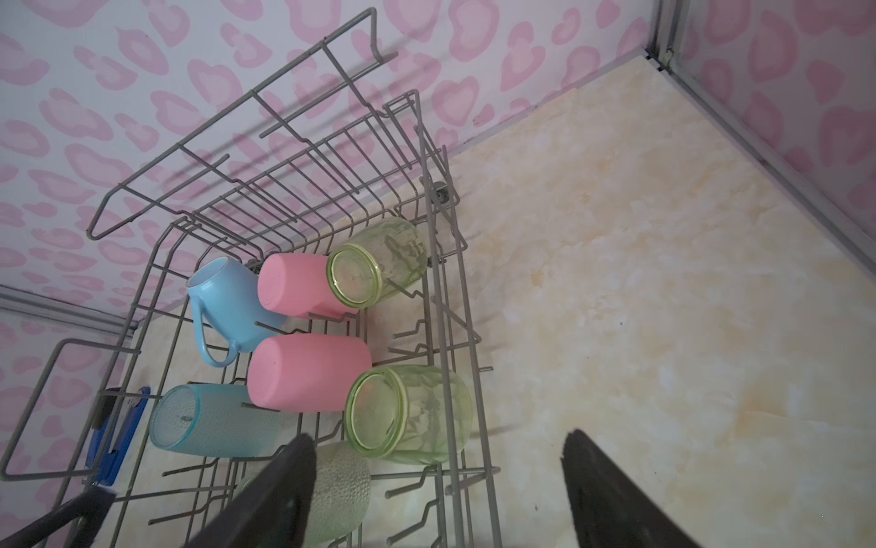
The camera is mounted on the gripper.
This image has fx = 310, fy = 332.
1. Suppose the photo fades out column by column, beginning on the left. Is the blue mug gone before the middle of the picture?
yes
2. If the gripper visits the cup and then comes home, is the outward part of the trip rightward as seen from the wrist camera?
no
